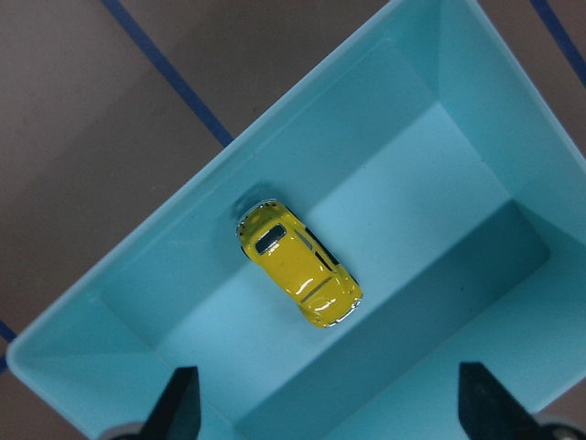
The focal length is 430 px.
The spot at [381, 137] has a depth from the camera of 32.1 cm.
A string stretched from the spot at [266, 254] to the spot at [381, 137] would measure 12.3 cm.
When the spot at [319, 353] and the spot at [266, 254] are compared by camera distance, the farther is the spot at [319, 353].
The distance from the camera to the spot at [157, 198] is 32.8 cm.
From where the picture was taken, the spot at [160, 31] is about 30.6 cm away.
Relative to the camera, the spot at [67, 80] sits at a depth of 31.2 cm.
